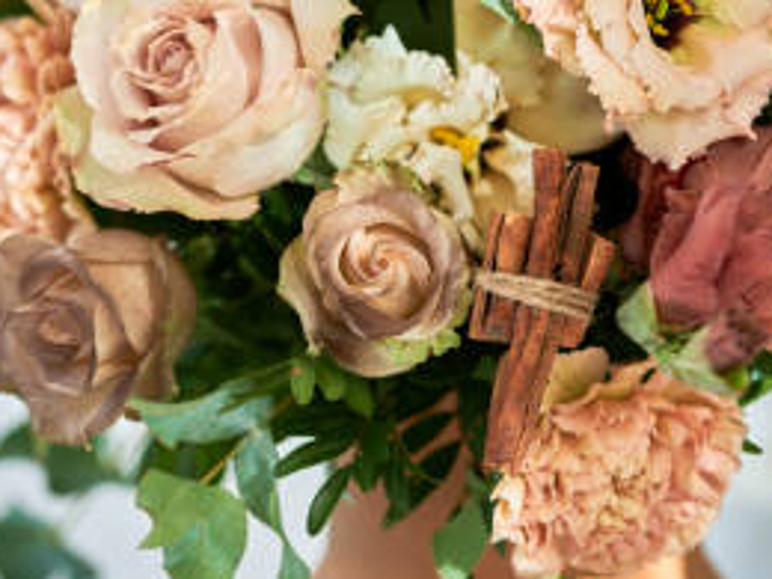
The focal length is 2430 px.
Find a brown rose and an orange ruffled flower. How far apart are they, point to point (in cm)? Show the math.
Brown rose: at (78, 325), depth ≈ 61.7 cm
Orange ruffled flower: at (616, 470), depth ≈ 61.7 cm
Offset across the image ≈ 14.2 cm
Depth offset = 61.7 - 61.7 = 0.0 cm
Distance = √(offset across the image² + depth offset²) = √(14.2² + 0.0²) = 14.2 cm
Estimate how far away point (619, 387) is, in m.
0.623
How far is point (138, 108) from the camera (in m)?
0.601
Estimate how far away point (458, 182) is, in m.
0.615
